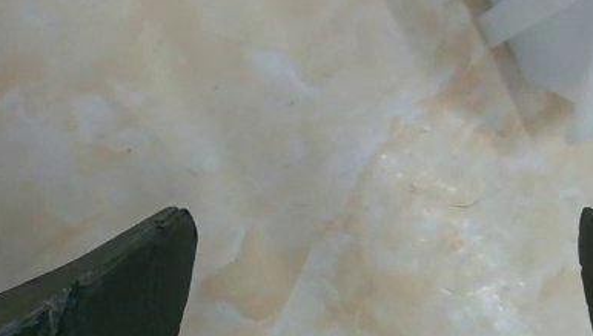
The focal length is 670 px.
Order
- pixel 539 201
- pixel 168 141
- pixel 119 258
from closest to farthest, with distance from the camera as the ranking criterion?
pixel 119 258 → pixel 168 141 → pixel 539 201

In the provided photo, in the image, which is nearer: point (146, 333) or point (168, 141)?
point (146, 333)

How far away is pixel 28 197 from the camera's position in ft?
0.762

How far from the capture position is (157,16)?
247mm

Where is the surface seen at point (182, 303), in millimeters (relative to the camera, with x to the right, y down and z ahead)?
(-24, 29, 147)

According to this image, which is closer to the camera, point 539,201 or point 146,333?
point 146,333

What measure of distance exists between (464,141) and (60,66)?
0.154 metres

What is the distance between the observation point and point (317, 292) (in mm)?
248

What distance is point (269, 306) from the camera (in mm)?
244

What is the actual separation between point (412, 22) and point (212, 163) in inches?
3.90

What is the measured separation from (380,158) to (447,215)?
3.6 centimetres

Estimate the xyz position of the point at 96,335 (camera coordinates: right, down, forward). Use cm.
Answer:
(-3.0, 2.5, 10.6)

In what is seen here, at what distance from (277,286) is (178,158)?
58 millimetres

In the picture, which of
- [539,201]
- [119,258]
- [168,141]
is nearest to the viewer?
[119,258]

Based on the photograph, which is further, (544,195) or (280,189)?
(544,195)

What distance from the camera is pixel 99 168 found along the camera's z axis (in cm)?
23.7

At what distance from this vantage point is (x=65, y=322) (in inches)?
3.77

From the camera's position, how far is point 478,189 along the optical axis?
10.45 inches

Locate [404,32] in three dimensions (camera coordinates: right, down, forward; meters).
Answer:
(0.044, -0.055, 0.266)

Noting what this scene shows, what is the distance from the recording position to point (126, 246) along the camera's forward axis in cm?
12.3

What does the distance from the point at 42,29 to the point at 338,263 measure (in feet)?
0.435

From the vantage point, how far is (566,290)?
26.9 centimetres
